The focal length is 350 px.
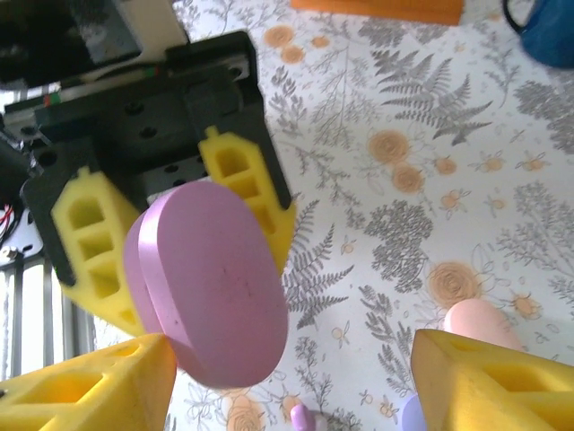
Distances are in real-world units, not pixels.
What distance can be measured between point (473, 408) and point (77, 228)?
0.403 ft

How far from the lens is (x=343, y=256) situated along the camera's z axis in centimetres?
31.2

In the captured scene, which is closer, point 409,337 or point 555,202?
point 409,337

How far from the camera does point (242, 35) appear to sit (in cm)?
13.8

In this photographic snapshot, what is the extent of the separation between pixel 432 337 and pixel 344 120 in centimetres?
32.1

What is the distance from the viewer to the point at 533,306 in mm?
274

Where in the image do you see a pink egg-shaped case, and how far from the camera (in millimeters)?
[475, 324], 250 millimeters

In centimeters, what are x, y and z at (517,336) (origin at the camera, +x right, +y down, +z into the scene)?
(16.3, 8.7, 24.9)

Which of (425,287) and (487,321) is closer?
(487,321)

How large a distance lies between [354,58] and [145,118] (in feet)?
1.126

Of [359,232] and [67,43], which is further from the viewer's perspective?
[359,232]

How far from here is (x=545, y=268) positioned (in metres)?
0.285

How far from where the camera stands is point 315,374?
274 mm

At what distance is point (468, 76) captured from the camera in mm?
379

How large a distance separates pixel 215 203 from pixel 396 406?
0.239 m

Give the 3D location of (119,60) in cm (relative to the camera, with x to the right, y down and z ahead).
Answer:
(-6.4, -5.8, 13.0)

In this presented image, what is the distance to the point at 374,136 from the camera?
36.2 centimetres

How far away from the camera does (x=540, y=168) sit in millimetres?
323
